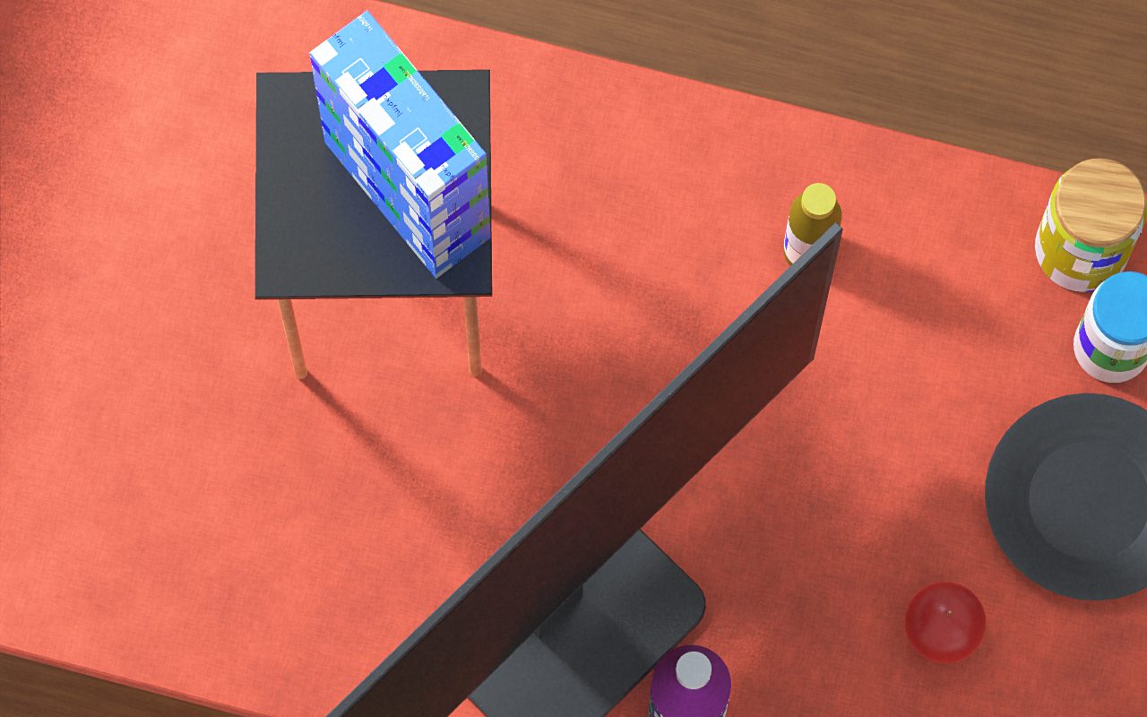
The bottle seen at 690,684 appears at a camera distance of three hundred thirty-nine centimetres.
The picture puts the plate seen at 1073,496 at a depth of three hundred sixty-five centimetres.
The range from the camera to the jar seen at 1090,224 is three hundred fifty-eight centimetres.
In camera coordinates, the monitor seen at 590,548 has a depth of three hundred thirty-nine centimetres.
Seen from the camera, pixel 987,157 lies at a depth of three hundred seventy-five centimetres.
